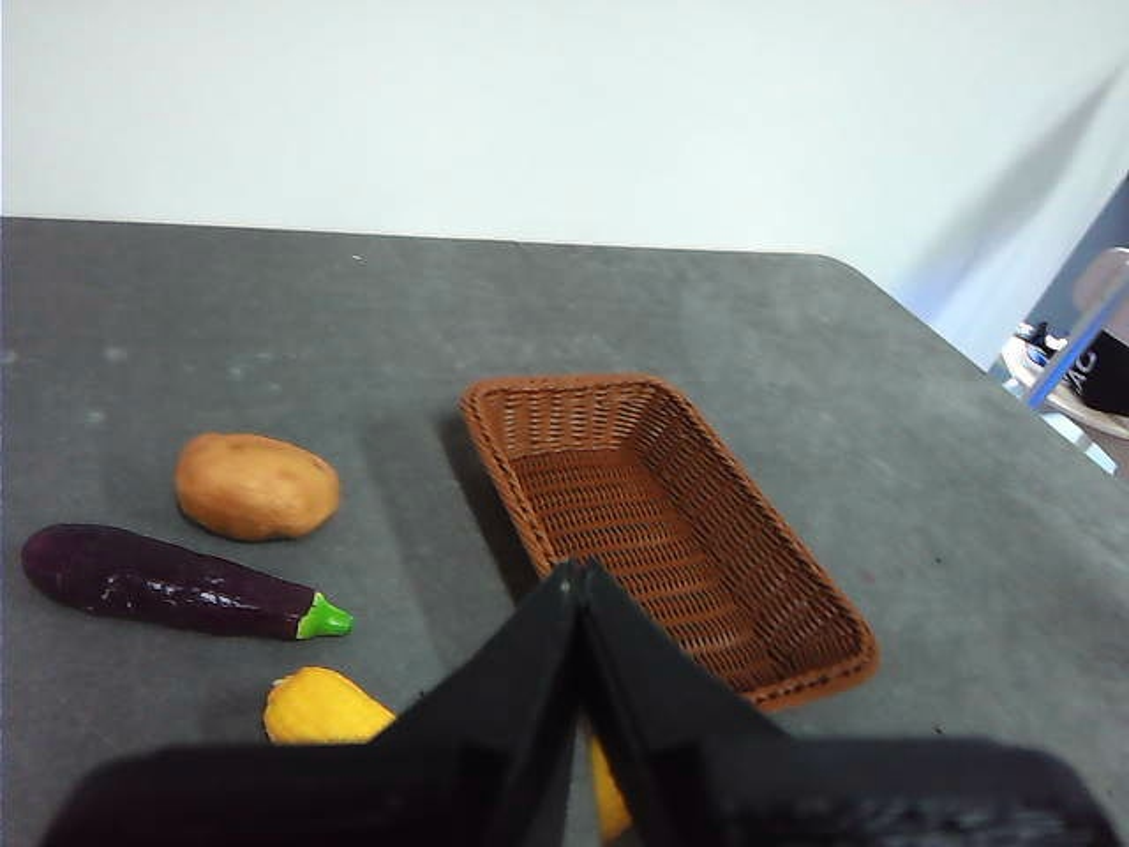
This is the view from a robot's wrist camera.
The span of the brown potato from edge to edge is six centimetres.
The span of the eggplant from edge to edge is four centimetres.
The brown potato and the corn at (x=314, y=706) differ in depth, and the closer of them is the corn.
